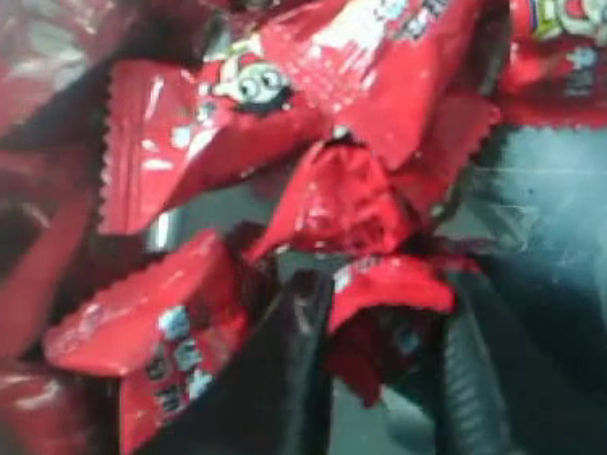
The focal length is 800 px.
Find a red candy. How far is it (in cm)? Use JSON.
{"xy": [190, 133], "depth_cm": 12.6}
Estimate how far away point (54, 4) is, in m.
0.121
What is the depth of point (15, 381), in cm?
12.6
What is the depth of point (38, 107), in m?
0.126
